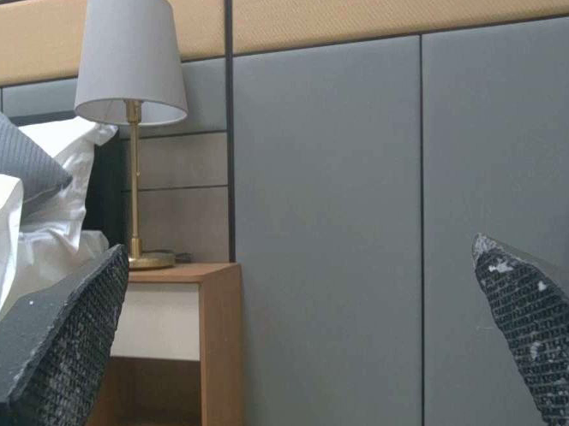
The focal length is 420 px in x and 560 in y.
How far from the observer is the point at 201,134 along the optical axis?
4.278 ft

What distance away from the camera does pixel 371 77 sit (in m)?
1.170

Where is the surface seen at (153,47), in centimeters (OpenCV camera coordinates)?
(-35.3, -33.3, 112.0)

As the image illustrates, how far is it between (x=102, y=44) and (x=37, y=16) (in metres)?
0.515

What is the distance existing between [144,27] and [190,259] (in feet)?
1.766

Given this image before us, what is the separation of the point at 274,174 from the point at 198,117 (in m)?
0.284

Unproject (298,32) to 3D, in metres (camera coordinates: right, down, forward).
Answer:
(0.037, -0.380, 1.193)

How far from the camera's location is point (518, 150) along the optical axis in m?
1.109

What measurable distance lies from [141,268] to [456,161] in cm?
88.4

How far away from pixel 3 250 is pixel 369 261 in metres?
0.910

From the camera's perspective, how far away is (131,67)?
3.533ft

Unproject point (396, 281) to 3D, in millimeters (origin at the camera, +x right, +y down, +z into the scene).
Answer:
(319, 148, 1206)

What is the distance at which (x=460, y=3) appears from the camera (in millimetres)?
1098

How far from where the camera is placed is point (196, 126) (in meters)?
1.306

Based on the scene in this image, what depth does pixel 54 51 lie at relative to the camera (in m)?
1.398

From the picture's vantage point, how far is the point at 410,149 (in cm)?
116.9

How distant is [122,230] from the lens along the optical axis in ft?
4.365

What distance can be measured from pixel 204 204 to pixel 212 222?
0.049 meters
